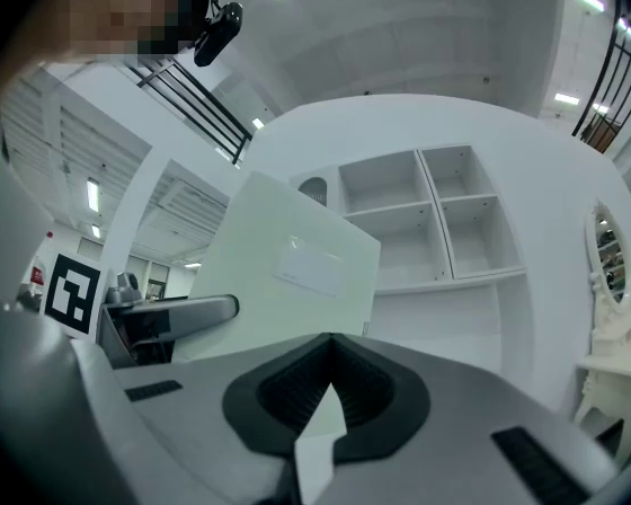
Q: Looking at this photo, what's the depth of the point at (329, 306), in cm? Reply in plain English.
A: 21.3 cm.
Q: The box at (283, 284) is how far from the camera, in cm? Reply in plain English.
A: Estimated at 19.3 cm.
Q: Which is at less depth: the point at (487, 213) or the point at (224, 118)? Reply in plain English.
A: The point at (487, 213) is closer to the camera.
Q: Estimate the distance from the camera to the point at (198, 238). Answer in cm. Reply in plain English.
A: 340.7 cm.
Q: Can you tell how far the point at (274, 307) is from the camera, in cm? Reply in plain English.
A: I'd say 18.2 cm.
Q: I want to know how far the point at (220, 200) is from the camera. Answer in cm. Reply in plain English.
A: I'd say 186.8 cm.
